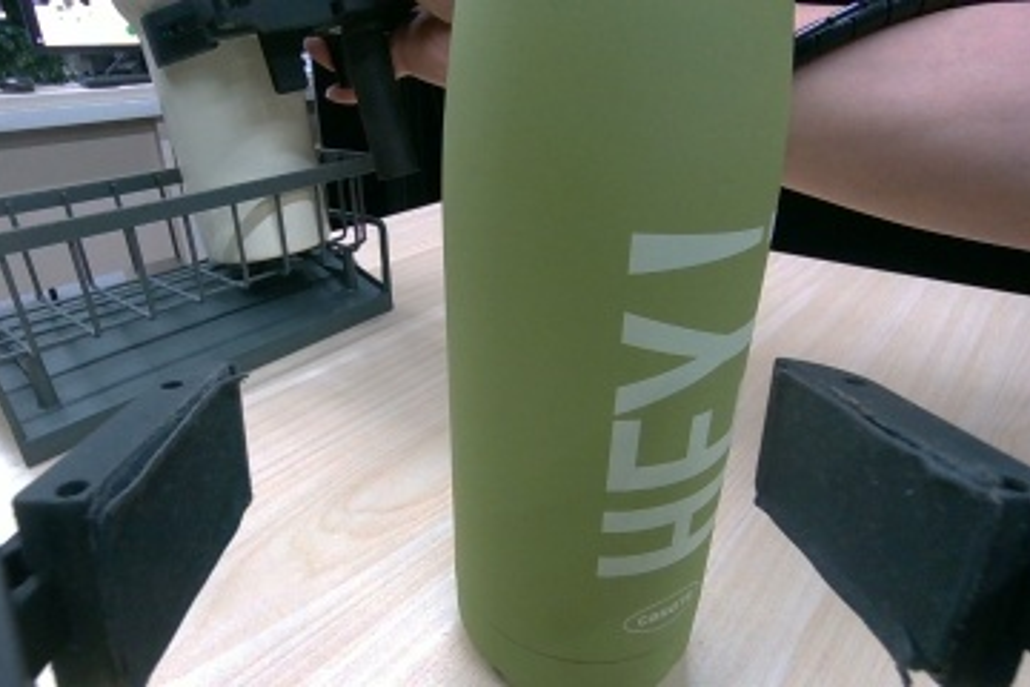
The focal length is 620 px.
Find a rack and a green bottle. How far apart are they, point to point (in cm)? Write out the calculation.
Rack: at (287, 307), depth ≈ 38.5 cm
Green bottle: at (616, 98), depth ≈ 9.7 cm
Offset across the image ≈ 12.9 cm
Depth offset = 38.5 − 9.7 = 28.8 cm
Straight-line distance = √(offset across the image² + depth offset²) = √(12.9² + 28.8²) = 31.6 cm
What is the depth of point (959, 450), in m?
0.068
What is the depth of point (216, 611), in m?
0.199
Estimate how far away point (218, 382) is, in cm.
9.0
